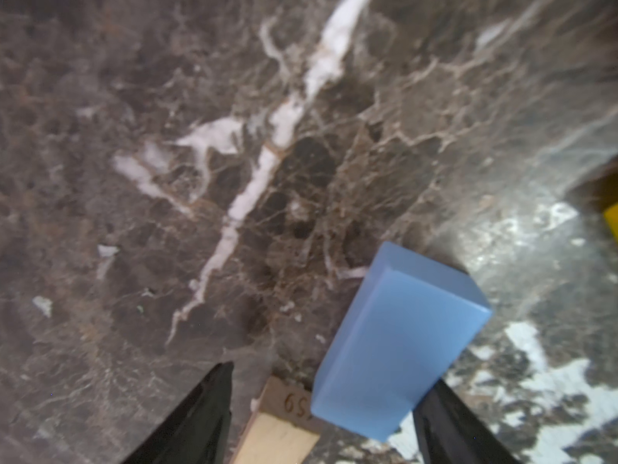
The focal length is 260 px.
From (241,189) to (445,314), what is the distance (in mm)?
64

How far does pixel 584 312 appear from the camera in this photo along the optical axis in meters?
0.070

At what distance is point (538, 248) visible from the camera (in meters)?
0.066

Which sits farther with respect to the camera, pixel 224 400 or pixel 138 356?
pixel 138 356

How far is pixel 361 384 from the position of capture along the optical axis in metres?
0.078

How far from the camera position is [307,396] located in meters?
0.104

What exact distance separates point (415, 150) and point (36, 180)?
4.74 inches

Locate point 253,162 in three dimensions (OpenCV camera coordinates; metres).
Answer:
(-0.015, -0.018, 0.073)

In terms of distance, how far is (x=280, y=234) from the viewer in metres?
0.080

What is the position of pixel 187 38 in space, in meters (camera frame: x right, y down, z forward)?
(-0.029, -0.044, 0.064)

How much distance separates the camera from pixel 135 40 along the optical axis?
0.066 meters

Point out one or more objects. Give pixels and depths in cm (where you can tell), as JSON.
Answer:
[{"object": "light blue spare brick", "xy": [395, 345]}, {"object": "tan brick", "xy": [279, 430], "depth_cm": 9.6}]

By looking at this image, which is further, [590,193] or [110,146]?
[110,146]

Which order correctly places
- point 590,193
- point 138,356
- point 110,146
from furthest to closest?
point 138,356 > point 110,146 > point 590,193

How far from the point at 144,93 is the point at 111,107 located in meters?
0.012

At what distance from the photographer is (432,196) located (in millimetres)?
66

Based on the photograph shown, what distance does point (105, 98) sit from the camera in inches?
2.91

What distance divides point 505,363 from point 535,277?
1.24 inches
